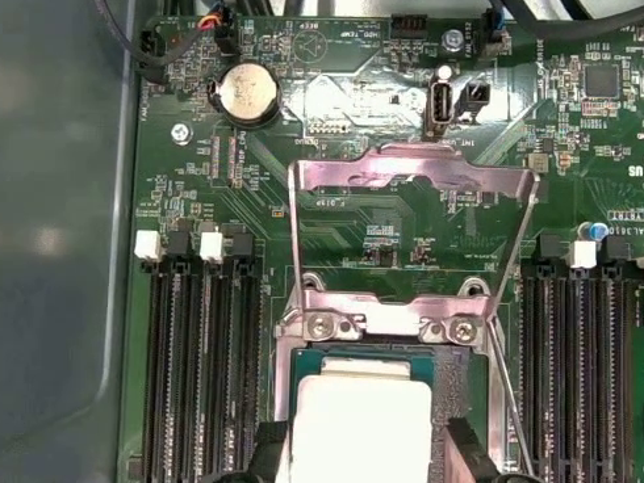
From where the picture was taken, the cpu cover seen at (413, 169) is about 18cm away.
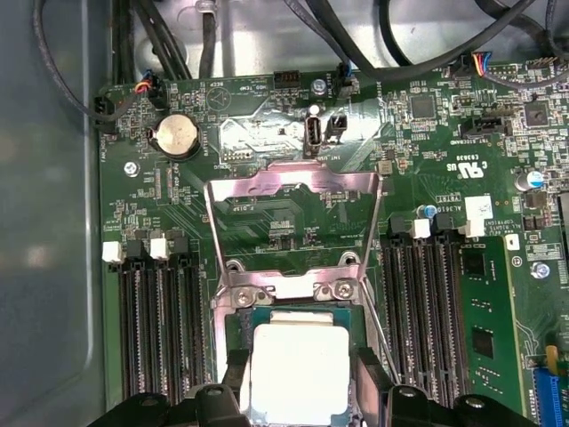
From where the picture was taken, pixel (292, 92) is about 18cm away.
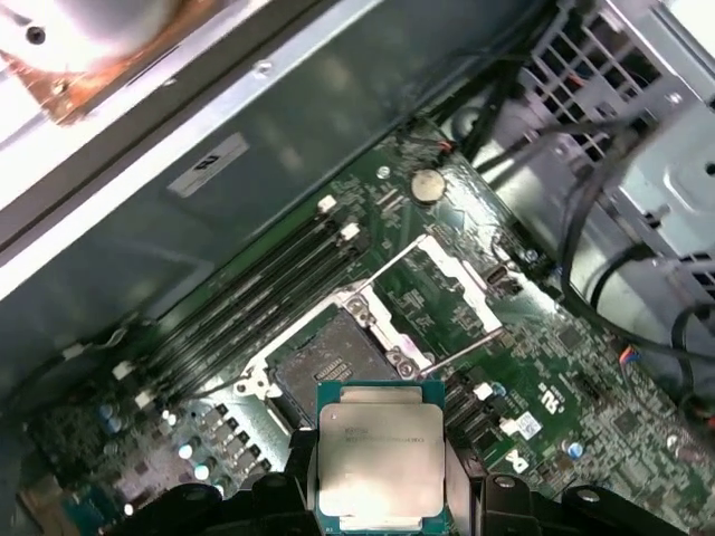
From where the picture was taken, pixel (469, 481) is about 11cm away.
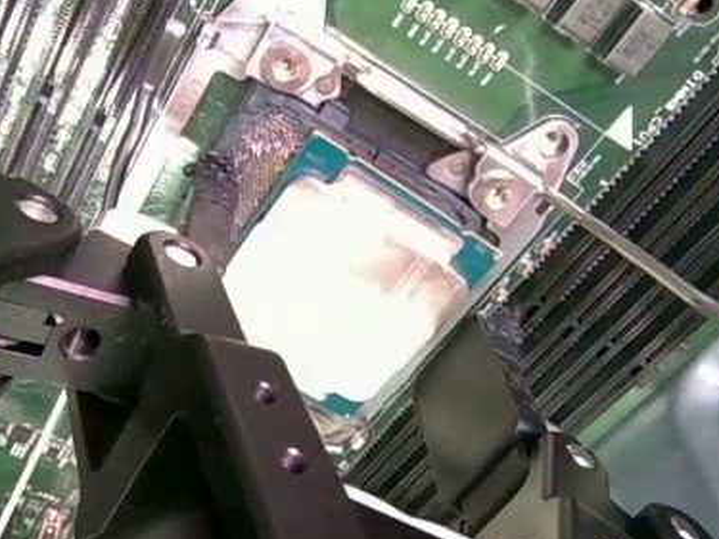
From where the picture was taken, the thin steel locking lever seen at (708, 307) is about 11cm away.
